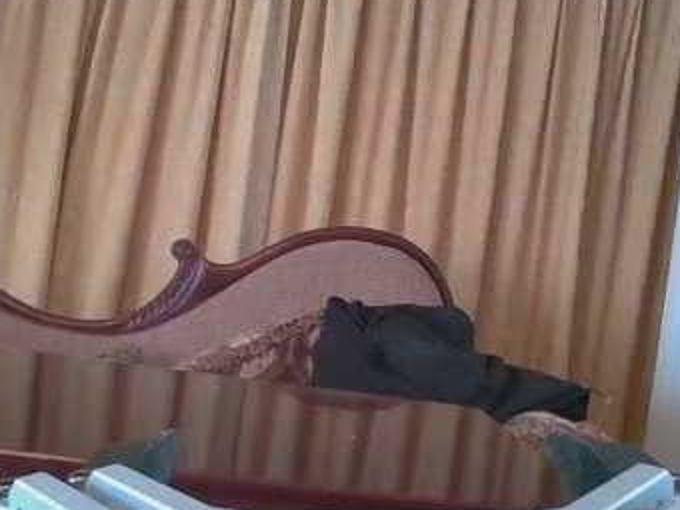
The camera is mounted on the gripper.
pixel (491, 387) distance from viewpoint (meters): 1.55
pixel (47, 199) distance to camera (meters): 2.63
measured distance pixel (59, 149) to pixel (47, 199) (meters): 0.17
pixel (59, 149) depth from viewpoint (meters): 2.63
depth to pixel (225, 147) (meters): 2.76
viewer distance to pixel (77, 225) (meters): 2.72
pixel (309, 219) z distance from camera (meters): 2.79
